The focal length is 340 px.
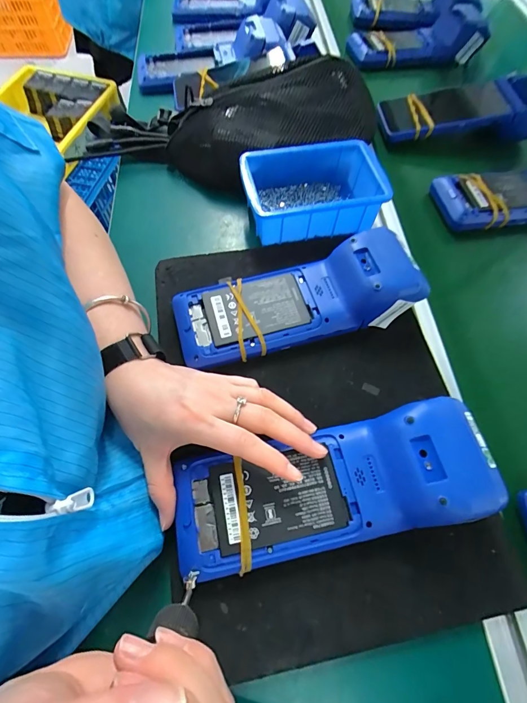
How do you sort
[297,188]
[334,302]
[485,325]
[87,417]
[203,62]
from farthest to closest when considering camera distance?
1. [485,325]
2. [203,62]
3. [297,188]
4. [334,302]
5. [87,417]

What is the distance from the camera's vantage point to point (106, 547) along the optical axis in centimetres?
19.5

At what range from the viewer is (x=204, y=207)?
416mm

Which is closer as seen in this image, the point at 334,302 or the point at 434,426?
the point at 434,426

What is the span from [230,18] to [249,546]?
720mm

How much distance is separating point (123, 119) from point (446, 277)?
754 millimetres

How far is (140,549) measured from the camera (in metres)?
0.215

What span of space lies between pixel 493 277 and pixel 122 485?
0.891 metres

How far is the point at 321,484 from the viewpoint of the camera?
9.87 inches

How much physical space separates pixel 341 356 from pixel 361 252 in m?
0.096

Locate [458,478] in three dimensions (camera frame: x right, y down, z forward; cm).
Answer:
(12.9, 8.4, 22.8)

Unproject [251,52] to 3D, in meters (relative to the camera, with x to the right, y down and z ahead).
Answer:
(-0.017, -0.412, 0.474)

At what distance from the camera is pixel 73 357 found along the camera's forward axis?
0.651ft

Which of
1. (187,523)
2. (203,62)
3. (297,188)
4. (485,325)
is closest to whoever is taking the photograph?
(187,523)

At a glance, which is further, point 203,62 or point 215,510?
point 203,62

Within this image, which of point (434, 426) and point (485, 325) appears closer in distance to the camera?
point (434, 426)

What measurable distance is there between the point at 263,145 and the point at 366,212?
13.8 cm

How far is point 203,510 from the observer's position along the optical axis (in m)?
0.246

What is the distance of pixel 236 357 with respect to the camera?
1.002ft

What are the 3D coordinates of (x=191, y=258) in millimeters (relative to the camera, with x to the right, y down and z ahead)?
(-76, -98, 363)

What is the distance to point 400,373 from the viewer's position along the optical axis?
0.312 meters

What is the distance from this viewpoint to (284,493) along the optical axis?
0.811 ft

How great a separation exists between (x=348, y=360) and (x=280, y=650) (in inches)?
8.66
